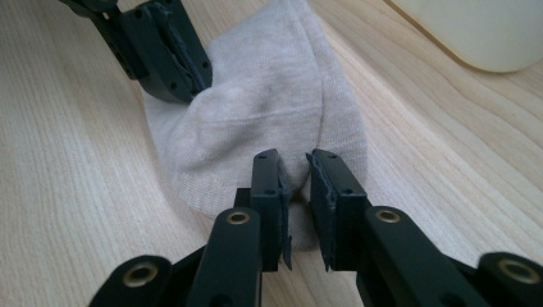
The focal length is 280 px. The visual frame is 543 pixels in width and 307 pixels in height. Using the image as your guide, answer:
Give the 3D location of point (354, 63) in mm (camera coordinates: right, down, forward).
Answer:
(45, -49, 152)

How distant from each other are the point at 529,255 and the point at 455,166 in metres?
0.042

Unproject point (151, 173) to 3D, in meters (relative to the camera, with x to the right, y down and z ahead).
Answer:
(-0.054, 0.009, 0.125)

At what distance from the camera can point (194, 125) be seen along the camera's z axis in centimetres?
9.7

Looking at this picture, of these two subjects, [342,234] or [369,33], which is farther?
[369,33]

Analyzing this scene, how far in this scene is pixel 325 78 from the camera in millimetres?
98

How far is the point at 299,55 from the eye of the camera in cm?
10.0

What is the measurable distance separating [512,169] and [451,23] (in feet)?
0.256

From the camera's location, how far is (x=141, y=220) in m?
0.116

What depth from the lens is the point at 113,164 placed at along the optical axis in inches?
5.02

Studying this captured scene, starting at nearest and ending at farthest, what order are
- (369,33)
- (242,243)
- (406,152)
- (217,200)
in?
(242,243) → (217,200) → (406,152) → (369,33)

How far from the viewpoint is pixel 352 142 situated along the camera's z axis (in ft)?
0.321

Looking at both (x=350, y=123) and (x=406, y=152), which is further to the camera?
(x=406, y=152)

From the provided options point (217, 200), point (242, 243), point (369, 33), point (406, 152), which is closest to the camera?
point (242, 243)

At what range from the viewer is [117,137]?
0.438 feet

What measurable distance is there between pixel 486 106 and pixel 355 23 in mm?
84

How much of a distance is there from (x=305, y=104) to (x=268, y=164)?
0.027m

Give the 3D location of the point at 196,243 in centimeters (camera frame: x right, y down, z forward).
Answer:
(-3.0, 3.7, 11.2)

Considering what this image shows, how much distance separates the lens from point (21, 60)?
0.507 ft

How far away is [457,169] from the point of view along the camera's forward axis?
0.412 ft

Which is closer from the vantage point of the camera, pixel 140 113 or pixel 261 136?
pixel 261 136

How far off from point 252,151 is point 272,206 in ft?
0.107

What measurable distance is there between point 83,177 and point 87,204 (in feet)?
0.044
